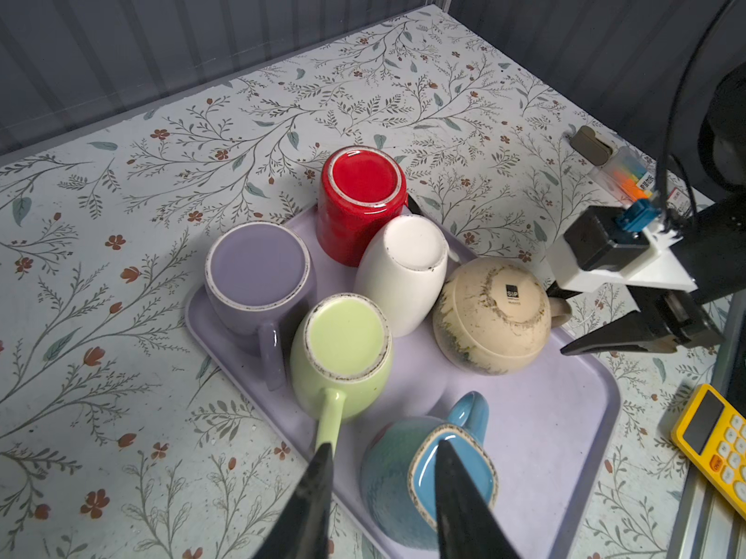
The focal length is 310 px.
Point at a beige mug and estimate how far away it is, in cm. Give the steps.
Pixel: (493, 315)
Edge pixels: (454, 365), (529, 270)
Size in pixels = √((529 − 454)² + (365 − 270)²) = 121 px
True size ≈ 10.3 cm
Depth = focal length × true size / size in pixels = 310 × 10.3 / 121 = 26.4 cm
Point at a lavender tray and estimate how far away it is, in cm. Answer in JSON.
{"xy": [561, 411], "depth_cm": 31.8}
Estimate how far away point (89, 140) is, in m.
0.356
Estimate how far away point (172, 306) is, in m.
0.295
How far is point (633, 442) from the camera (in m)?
0.321
